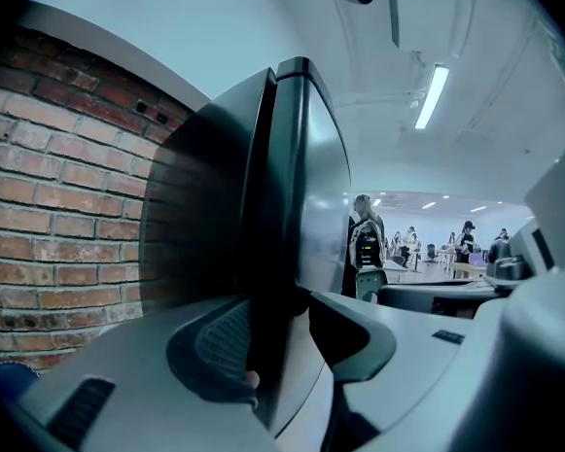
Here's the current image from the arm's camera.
Q: For the log: distance between the spot at pixel (x=404, y=210) and the person near (x=362, y=206)?
A: Around 339.7 centimetres
Q: Compute the depth of the spot near (x=316, y=183) in camera coordinates.
A: Around 10.8 centimetres
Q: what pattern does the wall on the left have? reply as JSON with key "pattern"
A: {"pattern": "brick"}
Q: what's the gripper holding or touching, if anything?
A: Its jaws are around the lower part of a tall dark panel-like object, though firm contact isn't clear.
Q: How far from the camera would you say the person near (x=362, y=206) is?
A: Around 141.6 centimetres
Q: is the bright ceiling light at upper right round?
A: No, it's a long straight strip.
